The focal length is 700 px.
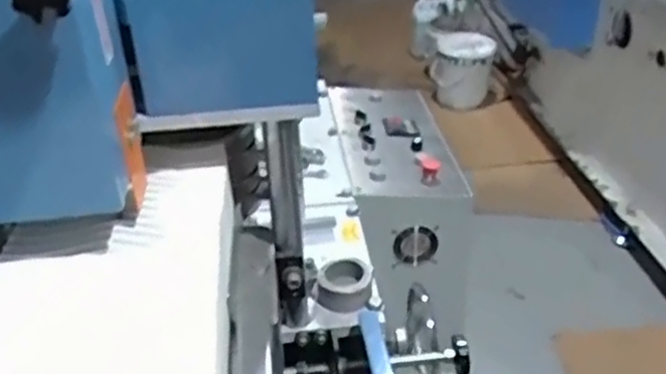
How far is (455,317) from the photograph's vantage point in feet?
6.035

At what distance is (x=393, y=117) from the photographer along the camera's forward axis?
153.1cm

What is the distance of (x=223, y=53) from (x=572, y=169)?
6.555 feet

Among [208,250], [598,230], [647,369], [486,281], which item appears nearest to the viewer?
[208,250]

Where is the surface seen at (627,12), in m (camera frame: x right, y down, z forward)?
(0.826, -0.490, 1.978)

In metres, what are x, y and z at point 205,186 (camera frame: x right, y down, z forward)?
(-0.142, -0.001, 0.786)

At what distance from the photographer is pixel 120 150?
2.231 ft

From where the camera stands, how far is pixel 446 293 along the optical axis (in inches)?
73.01

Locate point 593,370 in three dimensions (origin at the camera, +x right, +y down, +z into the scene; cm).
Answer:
(62.1, 43.8, 168.3)

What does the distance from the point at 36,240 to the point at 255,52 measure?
12.44 inches

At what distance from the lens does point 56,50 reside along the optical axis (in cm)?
58.2

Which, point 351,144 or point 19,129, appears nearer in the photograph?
point 19,129

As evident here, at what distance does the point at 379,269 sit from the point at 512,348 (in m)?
0.671

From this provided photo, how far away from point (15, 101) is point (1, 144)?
1.80 inches

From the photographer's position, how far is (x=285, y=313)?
0.960 m

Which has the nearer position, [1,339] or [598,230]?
[1,339]

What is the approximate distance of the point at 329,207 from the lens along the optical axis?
3.937 feet

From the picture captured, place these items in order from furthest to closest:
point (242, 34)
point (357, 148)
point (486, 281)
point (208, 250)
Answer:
point (486, 281) > point (357, 148) > point (242, 34) > point (208, 250)

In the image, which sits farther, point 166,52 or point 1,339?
point 166,52

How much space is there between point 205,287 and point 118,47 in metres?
0.250

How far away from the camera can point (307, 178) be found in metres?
1.321

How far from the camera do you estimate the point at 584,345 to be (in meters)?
1.690

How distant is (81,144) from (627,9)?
69.39 inches
